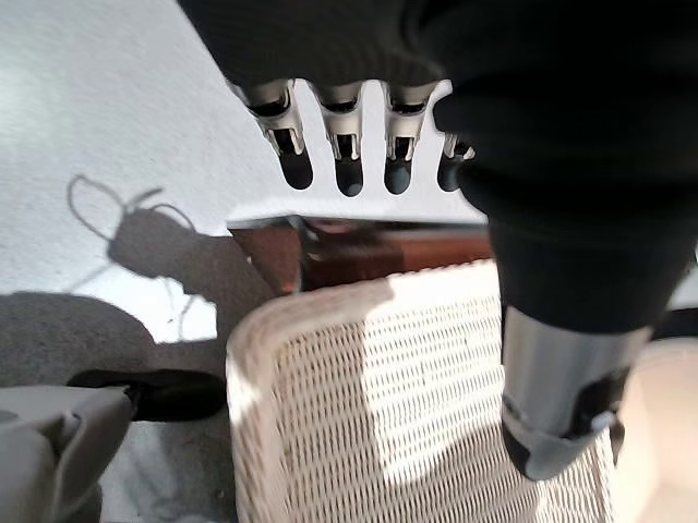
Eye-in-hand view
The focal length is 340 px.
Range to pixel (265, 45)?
Looking through the camera, pixel (265, 45) is about 0.068 meters away.
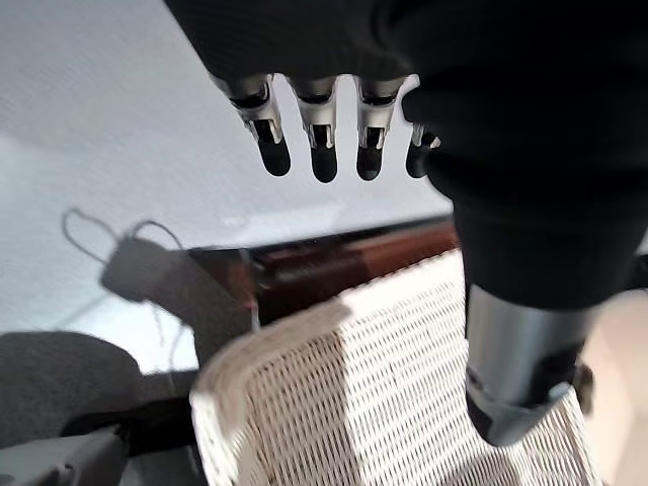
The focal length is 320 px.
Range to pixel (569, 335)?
Looking through the camera, pixel (569, 335) is about 0.060 meters away.
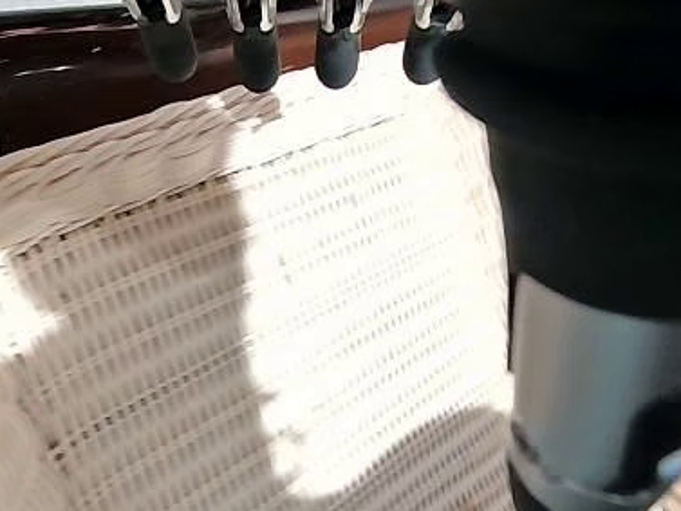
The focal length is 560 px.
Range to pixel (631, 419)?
Looking through the camera, pixel (631, 419) is about 0.071 meters away.
